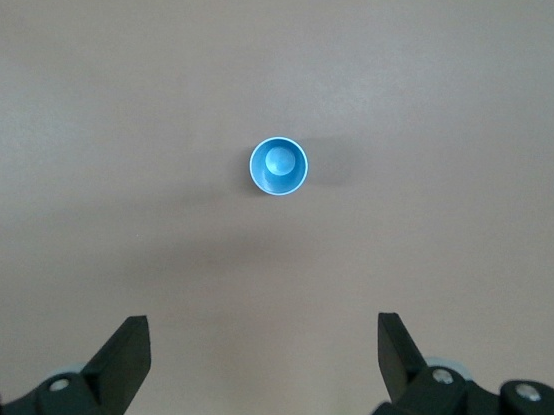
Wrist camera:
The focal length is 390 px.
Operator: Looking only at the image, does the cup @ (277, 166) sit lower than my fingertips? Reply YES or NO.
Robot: NO
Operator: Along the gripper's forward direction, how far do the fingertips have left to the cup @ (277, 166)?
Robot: 17.4in
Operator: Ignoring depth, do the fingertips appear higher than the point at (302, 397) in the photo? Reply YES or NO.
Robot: YES
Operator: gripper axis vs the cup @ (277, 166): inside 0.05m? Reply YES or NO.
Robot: YES
